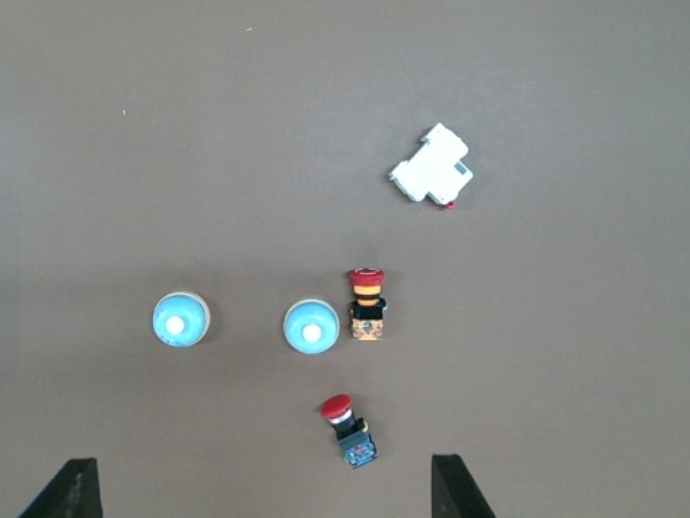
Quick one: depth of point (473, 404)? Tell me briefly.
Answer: It's 26.6 inches away.
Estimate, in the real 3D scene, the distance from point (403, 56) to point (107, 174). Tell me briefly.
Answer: My estimate is 14.1 inches.
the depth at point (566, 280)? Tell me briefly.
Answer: About 26.1 inches.
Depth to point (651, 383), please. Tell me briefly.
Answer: I'd estimate 26.8 inches.
